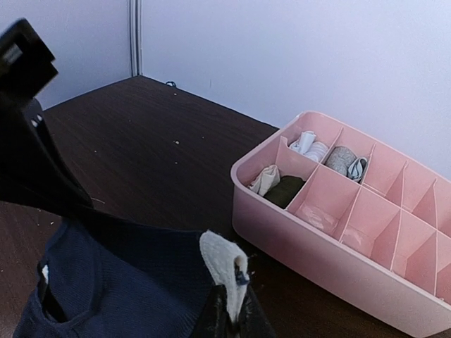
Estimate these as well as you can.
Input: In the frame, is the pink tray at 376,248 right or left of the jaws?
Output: right
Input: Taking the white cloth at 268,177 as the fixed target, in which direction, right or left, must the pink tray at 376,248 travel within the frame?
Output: left
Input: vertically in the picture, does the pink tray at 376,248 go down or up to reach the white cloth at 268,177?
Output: up
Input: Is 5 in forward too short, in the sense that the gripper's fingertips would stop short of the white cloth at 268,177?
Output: yes
